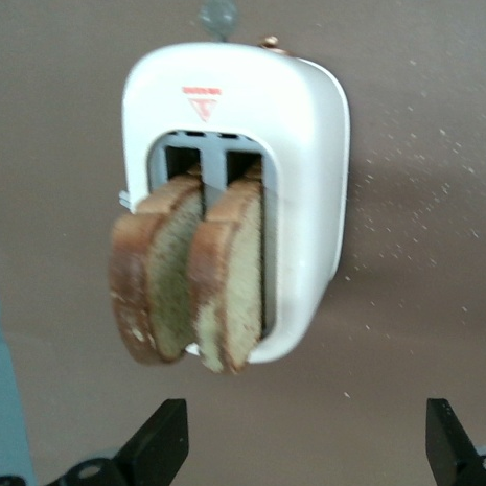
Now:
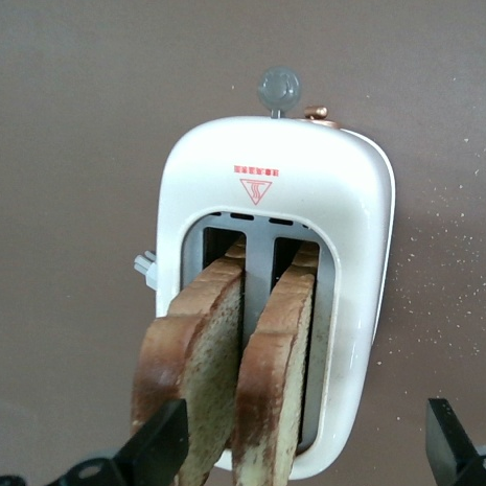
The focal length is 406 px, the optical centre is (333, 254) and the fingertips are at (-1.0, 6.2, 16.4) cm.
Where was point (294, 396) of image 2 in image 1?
[249, 283]
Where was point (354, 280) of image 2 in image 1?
[296, 184]
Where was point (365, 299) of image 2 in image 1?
[305, 200]
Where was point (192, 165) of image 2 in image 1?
[147, 90]
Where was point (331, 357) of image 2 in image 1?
[280, 252]
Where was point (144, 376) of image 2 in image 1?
[117, 258]
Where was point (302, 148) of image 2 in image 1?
[239, 67]
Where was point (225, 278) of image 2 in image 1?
[183, 187]
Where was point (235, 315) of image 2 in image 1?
[198, 221]
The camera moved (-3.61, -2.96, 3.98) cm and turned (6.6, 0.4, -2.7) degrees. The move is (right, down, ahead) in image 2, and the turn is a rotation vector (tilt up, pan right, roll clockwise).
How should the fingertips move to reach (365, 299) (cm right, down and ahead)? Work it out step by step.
Match in image 1: (305, 200)
Lens distortion: small
Corrected for the turn = (305, 200) rotated by (-6.6, -0.4, 2.7) degrees = (304, 246)
Parallax in x = 304 − 365 = -61 px
Pixels from centre = 304 − 333 = -29 px
Depth = (focal length × move right − pixels from centre × move ahead) / parallax = (406 × (-3.61) − (-29) × 3.98) / (-61) = (-1465.66 − (-115.42)) / (-61) = -1350.24 / (-61) = 22.1 cm
Right of the camera = (x − centre x) × depth / focal length = (365 − 333) × 22.1 / 406 = 1.7 cm
Down from the camera = (y − centre y) × depth / focal length = (299 − 254) × 22.1 / 406 = 2.4 cm
From the fingertips = (right, down, depth) − fingertips = (1.7, 2.4, 22.1) − (-1.0, 6.2, 16.4) = (2.7, -3.8, 5.7) cm
Between the fingers? no
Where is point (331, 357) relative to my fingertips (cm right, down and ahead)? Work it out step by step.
Match in image 1: (280, 252)
Lens distortion: small
Corrected for the turn = (280, 252) rotated by (-6.6, -0.4, 2.7) degrees = (276, 296)
Parallax in y = 296 − 357 = -61 px
Pixels from centre = 296 − 254 = 42 px
Depth = (focal length × move down − pixels from centre × move ahead) / parallax = (406 × (-2.96) − 42 × 3.98) / (-61) = (-1201.76 − 167.16) / (-61) = -1368.92 / (-61) = 22.4 cm
Right of the camera = (x − centre x) × depth / focal length = (331 − 333) × 22.4 / 406 = -0.1 cm
Down from the camera = (y − centre y) × depth / focal length = (357 − 254) × 22.4 / 406 = 5.7 cm
From the fingertips = (right, down, depth) − fingertips = (-0.1, 5.7, 22.4) − (-1.0, 6.2, 16.4) = (0.9, -0.5, 6.0) cm
Between the fingers? no
